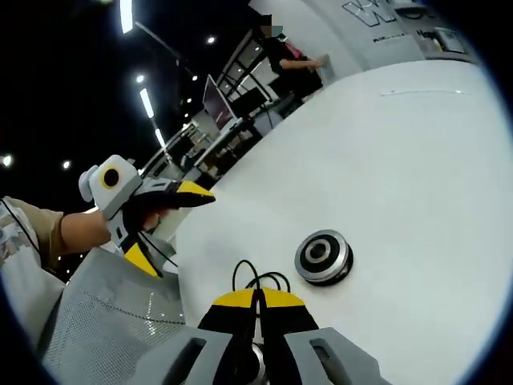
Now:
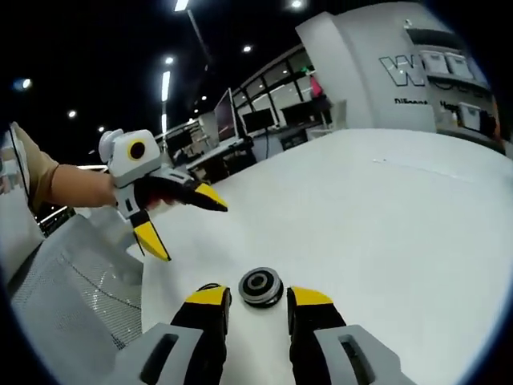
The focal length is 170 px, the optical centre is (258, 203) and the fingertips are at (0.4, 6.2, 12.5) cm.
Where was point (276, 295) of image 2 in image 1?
[346, 264]
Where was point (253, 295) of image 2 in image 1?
[315, 272]
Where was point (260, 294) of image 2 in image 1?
[323, 268]
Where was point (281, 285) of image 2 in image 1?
[350, 249]
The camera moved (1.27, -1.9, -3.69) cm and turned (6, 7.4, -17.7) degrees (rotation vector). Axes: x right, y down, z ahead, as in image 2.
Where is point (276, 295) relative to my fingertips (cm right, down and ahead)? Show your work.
Same point in image 1: (346, 264)
Lens distortion: too large to triangulate
Depth ≈ 14.1 cm
Right of the camera ≈ 1.7 cm
Down from the camera ≈ 8.6 cm
From the fingertips = (right, down, depth) - fingertips = (1.7, 8.6, 14.1) - (0.4, 6.2, 12.5) = (1.3, 2.4, 1.6) cm
Would closing now pinch that exact spot? no
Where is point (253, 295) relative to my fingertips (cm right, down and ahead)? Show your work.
Same point in image 1: (315, 272)
Lens distortion: too large to triangulate
Depth ≈ 14.1 cm
Right of the camera ≈ -0.4 cm
Down from the camera ≈ 8.5 cm
From the fingertips = (right, down, depth) - fingertips = (-0.4, 8.5, 14.1) - (0.4, 6.2, 12.5) = (-0.8, 2.3, 1.6) cm
Would closing now pinch that exact spot? no
